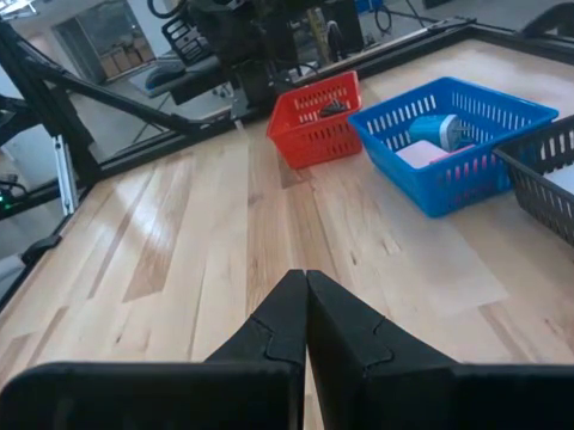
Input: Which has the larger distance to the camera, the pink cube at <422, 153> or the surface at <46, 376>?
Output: pink cube at <422, 153>
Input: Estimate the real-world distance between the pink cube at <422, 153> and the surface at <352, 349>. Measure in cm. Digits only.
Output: 32.2
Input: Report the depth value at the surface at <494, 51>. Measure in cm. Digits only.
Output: 57.8
